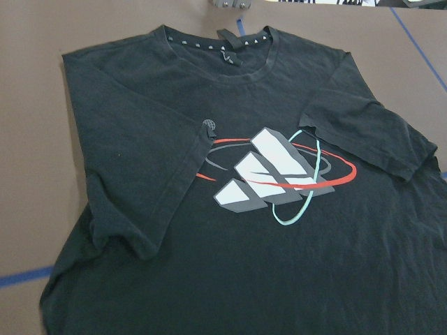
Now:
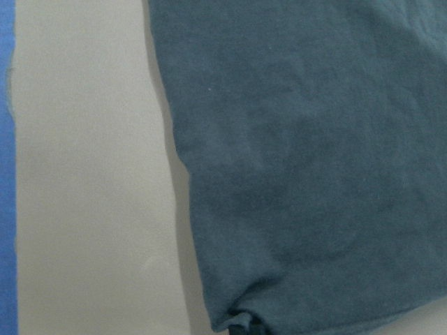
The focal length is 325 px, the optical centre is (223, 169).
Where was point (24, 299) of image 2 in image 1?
out of view
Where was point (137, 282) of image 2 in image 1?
out of view
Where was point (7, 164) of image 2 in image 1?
out of view
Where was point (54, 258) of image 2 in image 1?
out of view
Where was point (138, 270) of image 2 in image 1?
out of view
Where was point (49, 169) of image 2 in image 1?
out of view
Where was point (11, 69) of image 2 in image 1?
out of view
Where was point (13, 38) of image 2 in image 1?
out of view
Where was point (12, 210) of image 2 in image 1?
out of view
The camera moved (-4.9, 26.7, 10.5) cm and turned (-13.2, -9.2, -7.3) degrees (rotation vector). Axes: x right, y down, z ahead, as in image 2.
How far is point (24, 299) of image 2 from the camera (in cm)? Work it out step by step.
In image 1: out of view, so can't triangulate
Depth by eye ~ 15.5 cm
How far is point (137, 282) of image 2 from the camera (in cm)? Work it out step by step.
In image 1: out of view, so can't triangulate
Depth by eye ~ 16.5 cm
